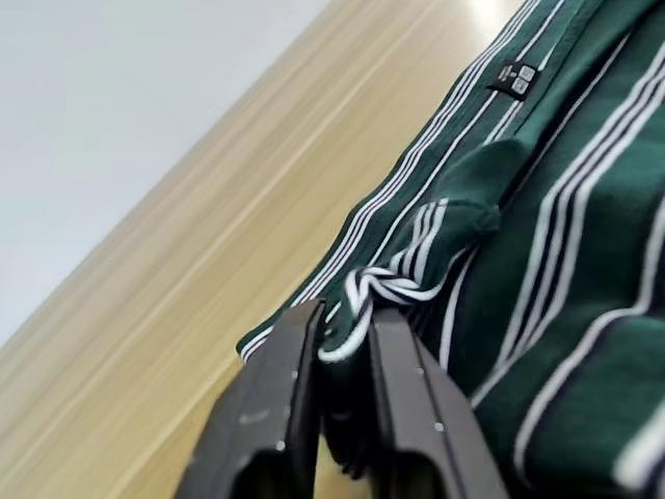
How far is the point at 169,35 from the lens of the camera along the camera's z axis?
0.483 meters

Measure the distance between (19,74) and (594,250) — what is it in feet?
2.180

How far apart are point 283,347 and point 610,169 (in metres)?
0.085

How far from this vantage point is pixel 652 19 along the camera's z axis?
0.091 m

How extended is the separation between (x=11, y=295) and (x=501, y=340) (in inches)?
28.69

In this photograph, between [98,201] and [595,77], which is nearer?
[595,77]

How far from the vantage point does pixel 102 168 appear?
0.506 meters

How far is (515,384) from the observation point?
0.066m

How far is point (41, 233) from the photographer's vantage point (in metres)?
0.501

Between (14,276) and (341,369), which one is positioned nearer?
(341,369)

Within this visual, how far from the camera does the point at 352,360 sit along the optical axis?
7.0 cm

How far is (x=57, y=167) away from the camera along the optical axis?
0.482 meters

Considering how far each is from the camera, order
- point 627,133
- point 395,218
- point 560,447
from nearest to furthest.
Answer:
point 560,447
point 627,133
point 395,218

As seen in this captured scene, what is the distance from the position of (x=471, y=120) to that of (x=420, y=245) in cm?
8.0

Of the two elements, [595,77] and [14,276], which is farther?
[14,276]

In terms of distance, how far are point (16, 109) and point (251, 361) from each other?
2.043 ft

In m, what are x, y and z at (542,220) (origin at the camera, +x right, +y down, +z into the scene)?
(0.051, -0.013, 0.078)

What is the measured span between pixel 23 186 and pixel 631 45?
68.2cm

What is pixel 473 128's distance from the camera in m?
0.129

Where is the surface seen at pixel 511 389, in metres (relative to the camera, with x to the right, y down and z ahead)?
(0.037, 0.025, 0.067)

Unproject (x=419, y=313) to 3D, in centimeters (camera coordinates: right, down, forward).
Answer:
(2.3, 1.2, 8.8)

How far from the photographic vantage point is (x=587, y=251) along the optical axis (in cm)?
7.0

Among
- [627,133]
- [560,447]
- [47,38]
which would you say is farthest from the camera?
[47,38]
